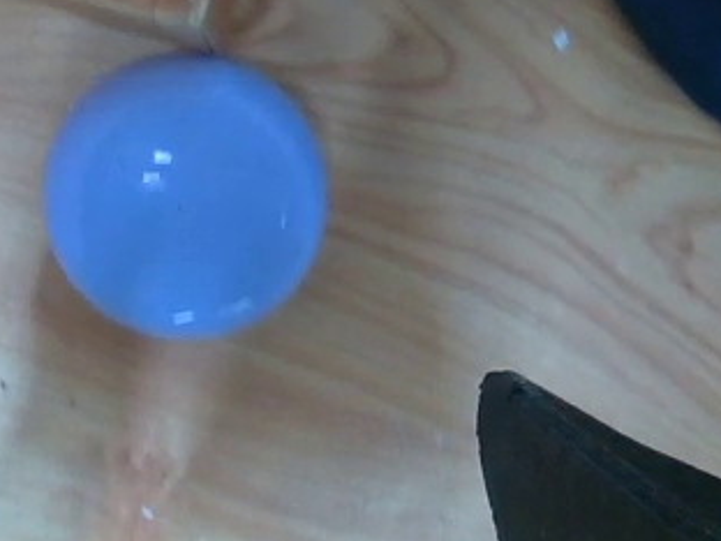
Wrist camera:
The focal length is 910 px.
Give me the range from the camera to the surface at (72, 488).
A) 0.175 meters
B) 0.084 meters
A
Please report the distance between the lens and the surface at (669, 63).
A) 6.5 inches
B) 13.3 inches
A
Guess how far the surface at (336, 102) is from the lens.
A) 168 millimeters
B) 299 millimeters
A
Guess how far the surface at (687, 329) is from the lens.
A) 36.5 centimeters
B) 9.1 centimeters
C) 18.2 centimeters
C
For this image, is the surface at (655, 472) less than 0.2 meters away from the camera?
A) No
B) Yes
B
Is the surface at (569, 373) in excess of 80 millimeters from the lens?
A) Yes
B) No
A
